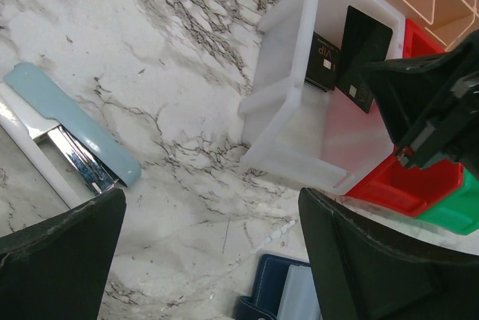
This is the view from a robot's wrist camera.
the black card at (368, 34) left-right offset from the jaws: 0.139 metres right
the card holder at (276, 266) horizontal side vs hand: Right
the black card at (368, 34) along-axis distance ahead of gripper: 0.182 metres
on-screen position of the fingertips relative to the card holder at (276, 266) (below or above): Above
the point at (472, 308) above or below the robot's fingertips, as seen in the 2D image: Below
